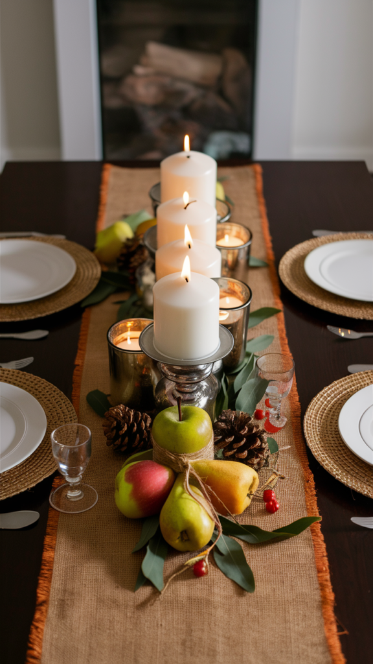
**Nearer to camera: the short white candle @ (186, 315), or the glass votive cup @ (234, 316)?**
The short white candle is in front.

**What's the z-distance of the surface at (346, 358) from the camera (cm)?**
I'd estimate 125 centimeters.

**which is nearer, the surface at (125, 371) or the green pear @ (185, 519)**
The nearer one is the green pear @ (185, 519).

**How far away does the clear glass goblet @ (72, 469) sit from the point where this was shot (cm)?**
The depth is 101 centimeters.

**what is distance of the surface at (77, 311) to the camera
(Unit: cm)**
Depth: 138 centimeters.

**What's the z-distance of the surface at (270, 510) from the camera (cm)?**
The camera is 101 centimeters from the surface at (270, 510).

